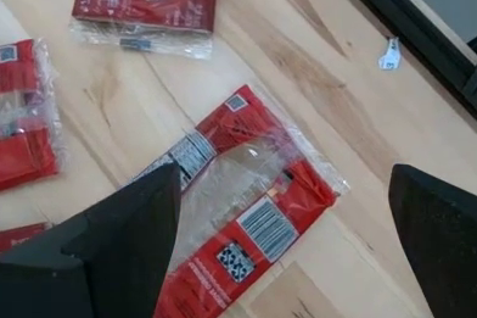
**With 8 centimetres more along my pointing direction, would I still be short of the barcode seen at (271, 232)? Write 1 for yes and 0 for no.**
1

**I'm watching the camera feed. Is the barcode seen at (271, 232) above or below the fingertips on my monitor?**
below

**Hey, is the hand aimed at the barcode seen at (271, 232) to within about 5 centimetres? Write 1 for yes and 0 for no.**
0

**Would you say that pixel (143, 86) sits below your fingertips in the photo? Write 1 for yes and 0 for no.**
0

